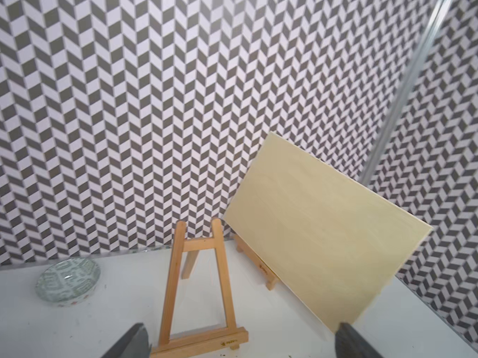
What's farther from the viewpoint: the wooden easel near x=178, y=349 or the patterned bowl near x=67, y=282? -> the patterned bowl
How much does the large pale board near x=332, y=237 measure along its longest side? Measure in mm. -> 441 mm
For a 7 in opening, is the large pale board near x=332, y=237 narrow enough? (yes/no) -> no
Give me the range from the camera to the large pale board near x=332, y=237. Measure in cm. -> 52.5 cm
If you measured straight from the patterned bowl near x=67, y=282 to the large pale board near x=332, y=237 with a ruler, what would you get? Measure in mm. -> 632 mm
